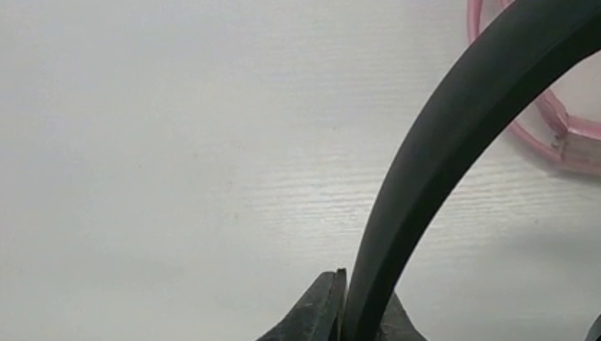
From the camera, how far is pixel 250,102? Roughly is fine. Tell me briefly.
Approximately 419 mm.
So how far away from us is pixel 82,335 in this picture? Roughly is fine. Tell me briefly.
Looks like 430 mm.
Distance of pixel 554,65 from the lens? Roughly is fine. Tell me briefly.
Looks like 78 mm.
Checking: how far is pixel 227,171 from my camera right now? Roughly is fine. Tell me briefly.
It's 417 mm away.
